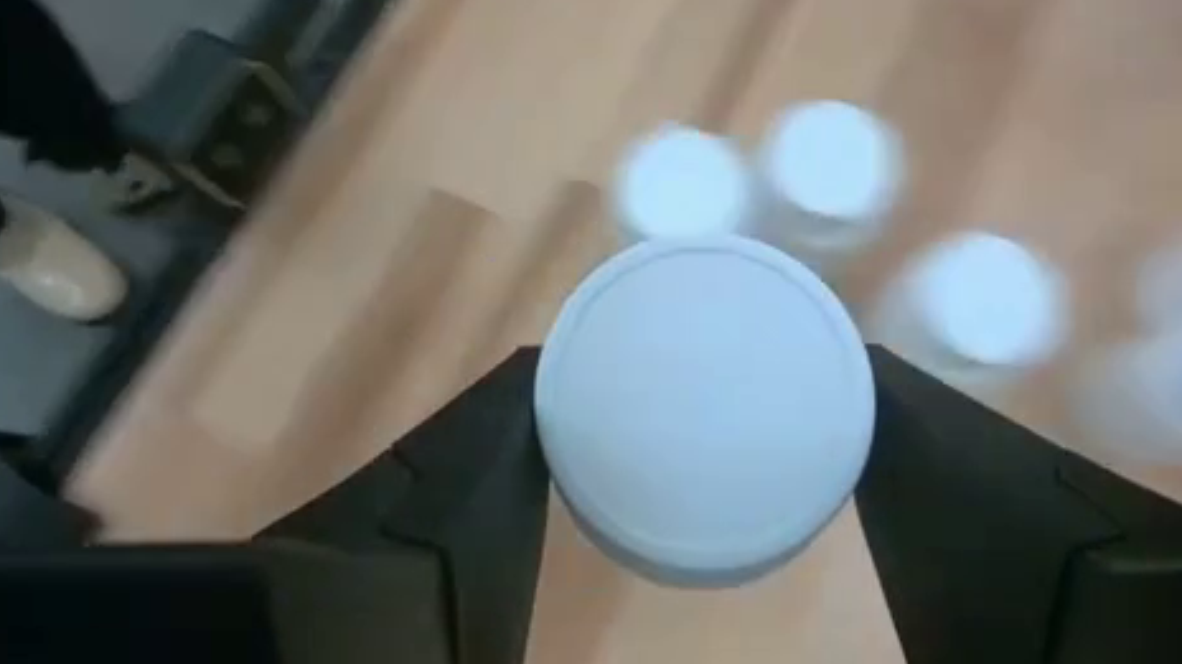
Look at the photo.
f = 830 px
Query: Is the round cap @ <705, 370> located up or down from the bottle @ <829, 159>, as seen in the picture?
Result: down
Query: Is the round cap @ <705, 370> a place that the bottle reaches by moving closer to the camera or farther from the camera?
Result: closer
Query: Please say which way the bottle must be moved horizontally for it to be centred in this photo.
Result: left
